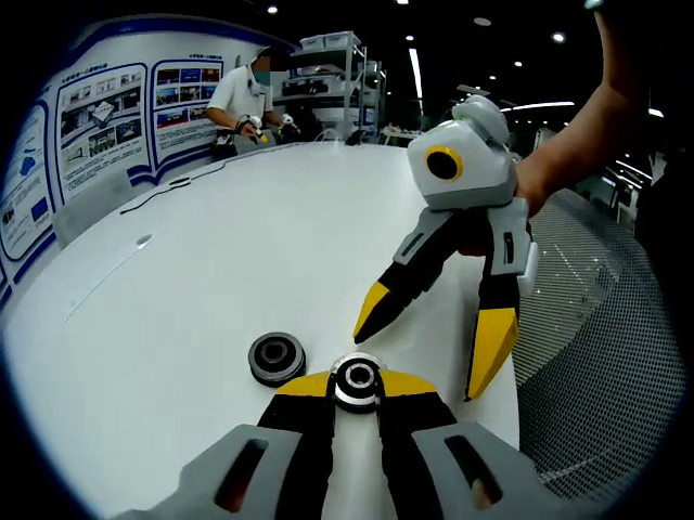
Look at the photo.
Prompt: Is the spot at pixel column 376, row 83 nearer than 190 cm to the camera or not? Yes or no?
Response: No.

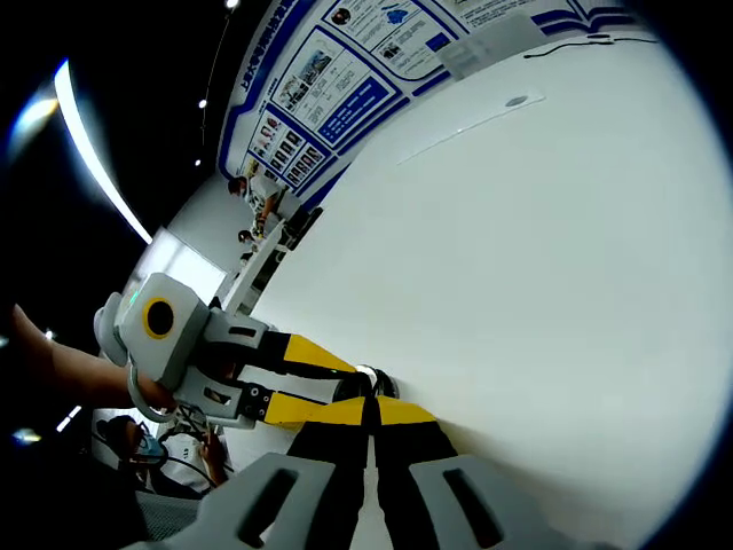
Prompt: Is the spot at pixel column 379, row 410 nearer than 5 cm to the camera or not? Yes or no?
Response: No.

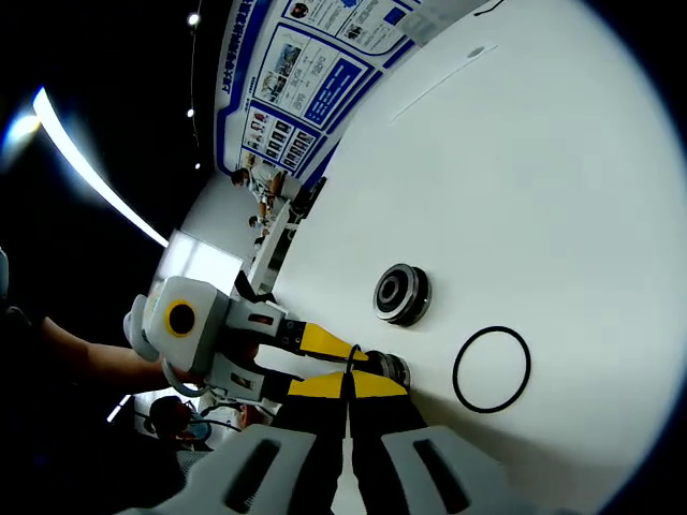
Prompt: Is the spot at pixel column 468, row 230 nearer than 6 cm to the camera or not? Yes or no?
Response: No.

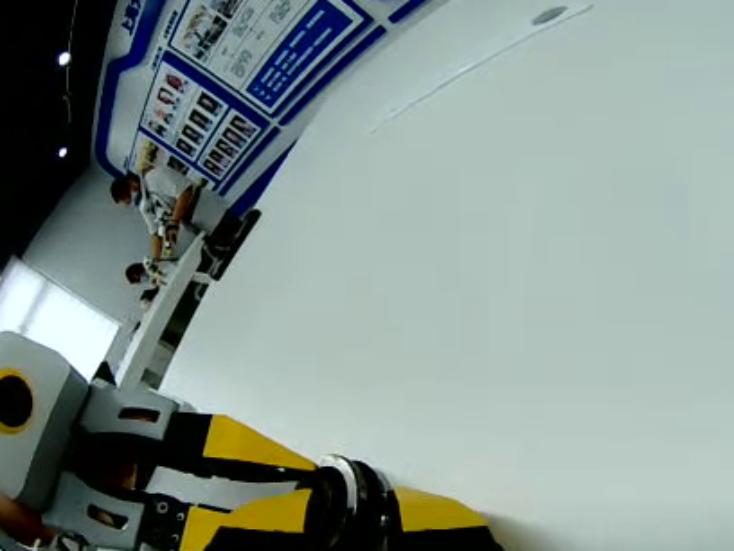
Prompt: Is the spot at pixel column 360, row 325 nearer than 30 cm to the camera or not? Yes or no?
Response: Yes.

